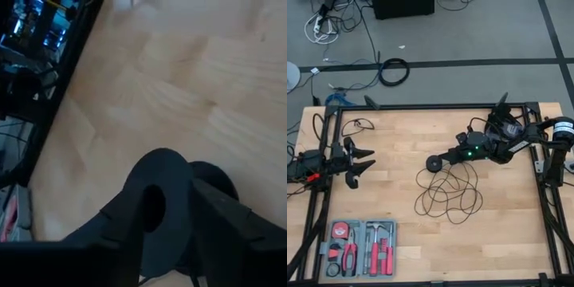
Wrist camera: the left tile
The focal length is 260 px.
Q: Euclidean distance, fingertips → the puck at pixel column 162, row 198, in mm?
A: Approximately 7 millimetres.
